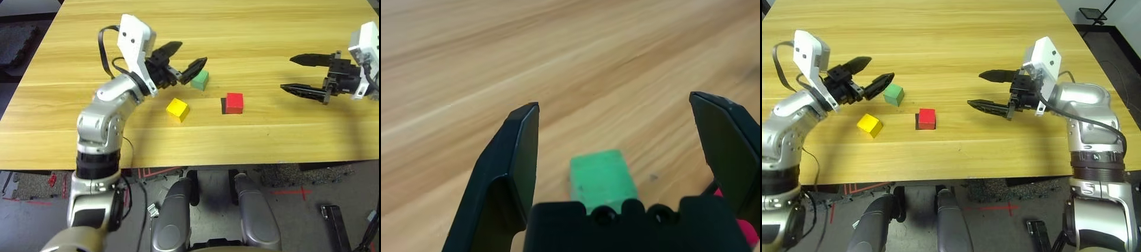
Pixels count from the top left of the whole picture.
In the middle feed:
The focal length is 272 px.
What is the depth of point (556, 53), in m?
0.35
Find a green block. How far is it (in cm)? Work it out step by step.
Pixel: (600, 181)
Opposite edges: (570, 190), (631, 177)
Span in pixels = sqrt((631 - 570)**2 + (190 - 177)**2) = 62 px
True span ~ 4.3 cm
Depth = focal length * true span / span in pixels = 272 * 4.3 / 62 = 18.9 cm
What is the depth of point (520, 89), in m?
0.30
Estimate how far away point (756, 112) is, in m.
0.29
